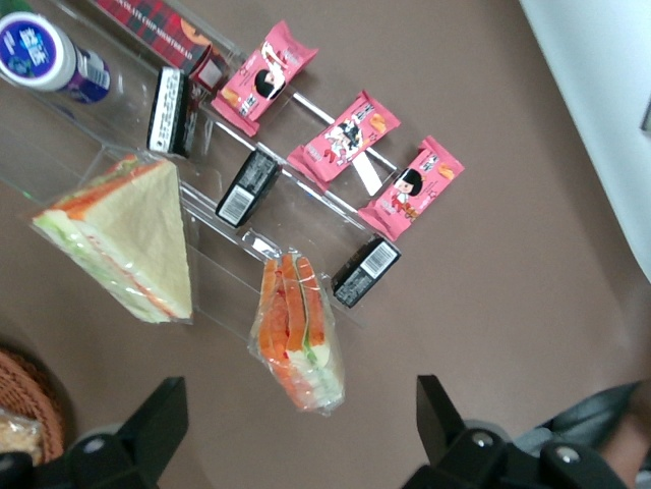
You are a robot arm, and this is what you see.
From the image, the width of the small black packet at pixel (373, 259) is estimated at 3.4 cm.
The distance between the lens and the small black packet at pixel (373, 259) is 37.3 cm.
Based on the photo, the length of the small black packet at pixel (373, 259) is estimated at 7.4 cm.
